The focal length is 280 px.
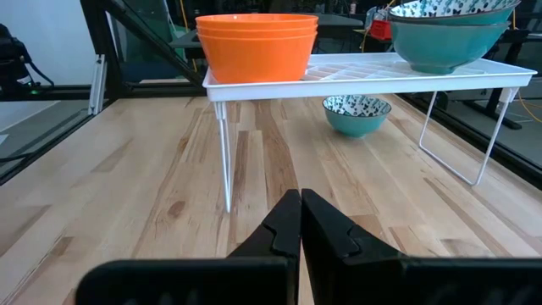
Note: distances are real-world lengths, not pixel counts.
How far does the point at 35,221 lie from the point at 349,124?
1.480 feet

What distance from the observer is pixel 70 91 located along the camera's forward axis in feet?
2.326

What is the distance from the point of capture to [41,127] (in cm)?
55.1

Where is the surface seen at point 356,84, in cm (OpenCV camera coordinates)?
(7.9, -6.9, 27.1)

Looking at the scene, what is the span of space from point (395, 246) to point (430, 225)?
0.058 metres

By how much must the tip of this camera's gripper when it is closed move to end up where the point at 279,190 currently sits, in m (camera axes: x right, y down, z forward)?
(-0.007, 0.030, 0.258)

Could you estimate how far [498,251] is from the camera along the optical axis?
276 mm

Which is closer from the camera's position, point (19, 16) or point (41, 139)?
point (41, 139)

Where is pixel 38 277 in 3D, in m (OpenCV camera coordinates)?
(-0.219, 0.114, 0.250)

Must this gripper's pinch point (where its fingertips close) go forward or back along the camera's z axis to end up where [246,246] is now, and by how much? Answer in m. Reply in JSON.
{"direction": "back", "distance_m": 0.048}

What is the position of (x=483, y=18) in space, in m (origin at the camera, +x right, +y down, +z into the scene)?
(0.195, -0.127, 0.254)

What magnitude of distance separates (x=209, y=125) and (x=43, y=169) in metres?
0.272

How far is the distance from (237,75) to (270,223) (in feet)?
0.715

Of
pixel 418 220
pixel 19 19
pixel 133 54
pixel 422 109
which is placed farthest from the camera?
pixel 19 19

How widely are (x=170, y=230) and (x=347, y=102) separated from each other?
38.3cm

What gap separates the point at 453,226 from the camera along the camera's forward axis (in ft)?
1.004

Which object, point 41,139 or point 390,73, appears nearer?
point 390,73

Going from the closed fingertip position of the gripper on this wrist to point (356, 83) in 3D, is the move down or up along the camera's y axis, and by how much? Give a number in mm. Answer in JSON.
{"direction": "up", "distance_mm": 88}

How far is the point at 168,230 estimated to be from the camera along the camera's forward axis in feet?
0.988

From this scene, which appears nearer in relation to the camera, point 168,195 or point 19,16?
point 168,195

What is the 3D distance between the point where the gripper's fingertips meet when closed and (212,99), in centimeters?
18.4

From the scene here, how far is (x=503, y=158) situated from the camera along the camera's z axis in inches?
16.79

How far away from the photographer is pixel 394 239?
0.956 feet

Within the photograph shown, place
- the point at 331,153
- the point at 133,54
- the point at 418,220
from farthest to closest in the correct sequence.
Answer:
1. the point at 133,54
2. the point at 331,153
3. the point at 418,220

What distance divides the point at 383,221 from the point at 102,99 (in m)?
0.661

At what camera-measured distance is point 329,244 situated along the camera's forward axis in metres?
0.064

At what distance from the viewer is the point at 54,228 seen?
0.303 metres
